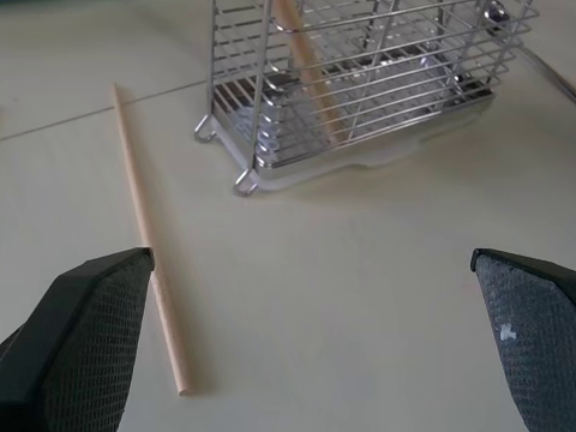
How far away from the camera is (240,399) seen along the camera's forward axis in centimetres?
20.1

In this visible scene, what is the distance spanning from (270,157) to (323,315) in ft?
0.323

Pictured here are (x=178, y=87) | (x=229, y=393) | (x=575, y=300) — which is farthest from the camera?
(x=178, y=87)

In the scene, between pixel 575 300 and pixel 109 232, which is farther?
pixel 109 232

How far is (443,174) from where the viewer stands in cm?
32.5

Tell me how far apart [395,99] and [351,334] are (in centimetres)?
17.8

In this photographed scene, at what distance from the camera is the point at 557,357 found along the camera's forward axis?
0.247ft

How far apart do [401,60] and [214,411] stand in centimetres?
23.0

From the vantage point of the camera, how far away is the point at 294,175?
29.8 centimetres

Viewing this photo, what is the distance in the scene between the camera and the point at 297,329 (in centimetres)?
22.8

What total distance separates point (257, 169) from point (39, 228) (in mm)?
123

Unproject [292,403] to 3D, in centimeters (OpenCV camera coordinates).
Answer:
(0.2, 8.1, 20.3)

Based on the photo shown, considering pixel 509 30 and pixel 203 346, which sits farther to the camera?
pixel 509 30

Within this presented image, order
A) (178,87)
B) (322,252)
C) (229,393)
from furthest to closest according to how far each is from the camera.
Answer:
(178,87) → (322,252) → (229,393)

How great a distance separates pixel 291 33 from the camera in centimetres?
25.7

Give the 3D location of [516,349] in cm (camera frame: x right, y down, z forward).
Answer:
(4.2, 2.5, 8.9)

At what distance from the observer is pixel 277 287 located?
24.4cm

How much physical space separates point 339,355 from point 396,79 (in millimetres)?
198

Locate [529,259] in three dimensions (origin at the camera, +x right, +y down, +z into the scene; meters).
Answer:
(0.046, 0.008, 0.091)

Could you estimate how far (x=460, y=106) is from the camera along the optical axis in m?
0.346

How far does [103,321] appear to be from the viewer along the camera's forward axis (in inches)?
2.93

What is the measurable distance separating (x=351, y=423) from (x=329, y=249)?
97 mm
